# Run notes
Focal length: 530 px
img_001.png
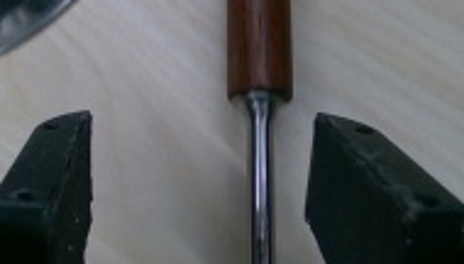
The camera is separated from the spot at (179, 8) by 16.4 cm.
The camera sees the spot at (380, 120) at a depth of 16.2 cm.
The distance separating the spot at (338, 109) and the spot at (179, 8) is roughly 5.7 cm.
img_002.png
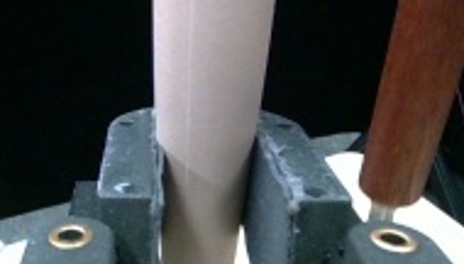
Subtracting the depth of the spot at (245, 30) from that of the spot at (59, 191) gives 112.8 cm.
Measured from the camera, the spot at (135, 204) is 7.4 cm away.
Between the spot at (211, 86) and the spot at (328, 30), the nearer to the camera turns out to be the spot at (211, 86).
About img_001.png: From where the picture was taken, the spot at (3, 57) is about 15.4 cm away.
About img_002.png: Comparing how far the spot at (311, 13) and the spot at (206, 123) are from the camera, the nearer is the spot at (206, 123).
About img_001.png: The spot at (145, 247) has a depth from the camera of 14.6 cm.
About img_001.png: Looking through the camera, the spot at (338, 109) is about 16.2 cm away.
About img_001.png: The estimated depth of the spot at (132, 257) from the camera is 14.5 cm.
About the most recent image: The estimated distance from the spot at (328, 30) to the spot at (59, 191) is 76.5 cm.
